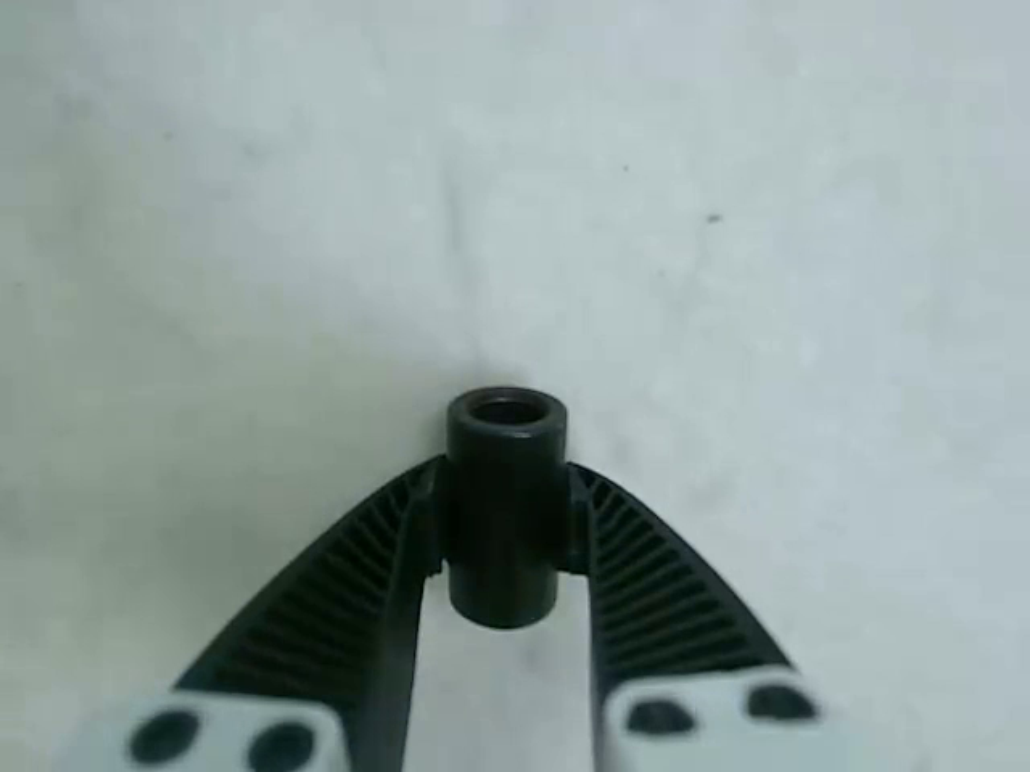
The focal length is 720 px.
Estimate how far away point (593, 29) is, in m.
0.127
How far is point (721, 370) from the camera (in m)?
0.149
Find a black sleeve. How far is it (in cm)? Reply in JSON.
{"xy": [504, 468], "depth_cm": 12.0}
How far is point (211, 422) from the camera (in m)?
0.142
